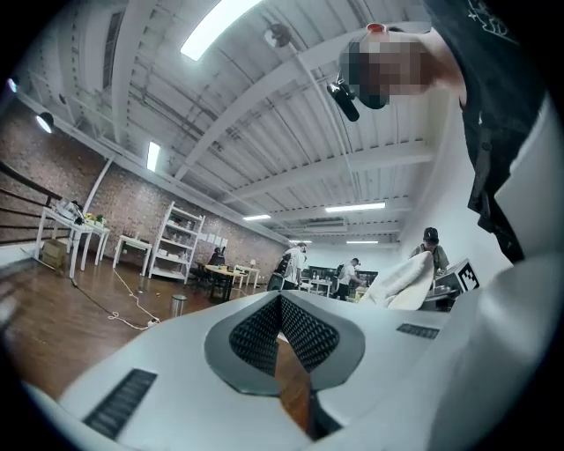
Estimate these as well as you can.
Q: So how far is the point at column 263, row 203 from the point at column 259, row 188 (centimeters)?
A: I'd say 140.0 cm.
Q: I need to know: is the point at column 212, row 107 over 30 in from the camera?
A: yes
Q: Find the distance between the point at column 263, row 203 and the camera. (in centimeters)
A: About 457.6 cm.
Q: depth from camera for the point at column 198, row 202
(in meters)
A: Maybe 4.025 m.
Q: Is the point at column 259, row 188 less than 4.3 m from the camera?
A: yes
